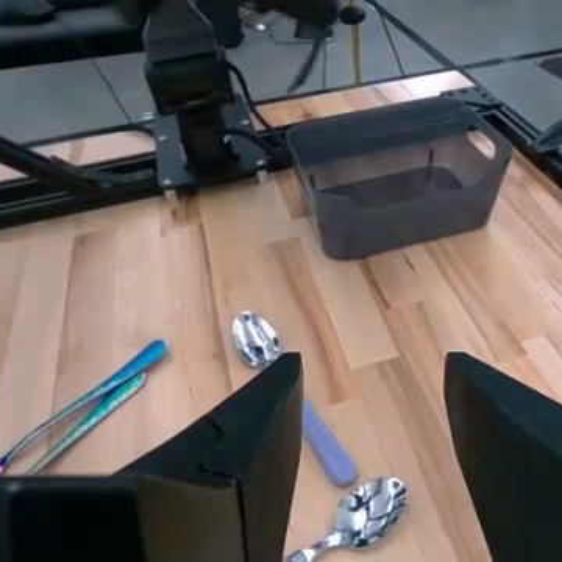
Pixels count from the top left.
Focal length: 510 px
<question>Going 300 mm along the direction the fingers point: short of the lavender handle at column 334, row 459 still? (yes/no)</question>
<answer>No.</answer>
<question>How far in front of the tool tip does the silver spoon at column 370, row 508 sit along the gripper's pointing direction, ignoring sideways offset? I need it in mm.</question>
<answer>Around 143 mm.</answer>
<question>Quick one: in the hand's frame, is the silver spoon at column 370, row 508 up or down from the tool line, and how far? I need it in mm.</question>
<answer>Down: 179 mm.</answer>
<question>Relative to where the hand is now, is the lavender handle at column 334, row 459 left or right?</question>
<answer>Left.</answer>
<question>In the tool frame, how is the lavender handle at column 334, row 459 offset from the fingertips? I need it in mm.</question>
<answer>Left: 10 mm / down: 176 mm / forward: 183 mm.</answer>
